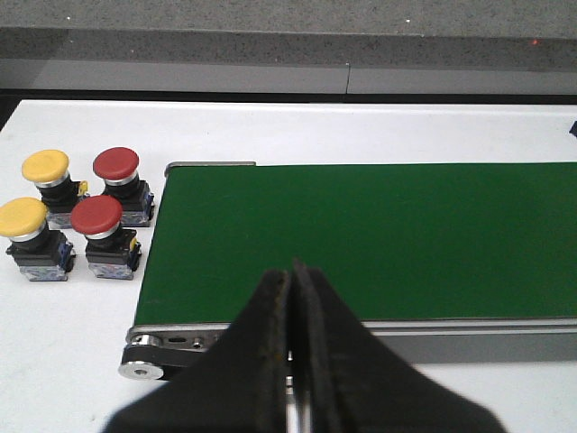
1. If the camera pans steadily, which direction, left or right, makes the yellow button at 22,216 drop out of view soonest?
right
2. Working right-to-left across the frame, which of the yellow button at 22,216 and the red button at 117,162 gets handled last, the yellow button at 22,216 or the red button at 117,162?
the yellow button
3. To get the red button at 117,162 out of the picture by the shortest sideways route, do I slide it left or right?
left
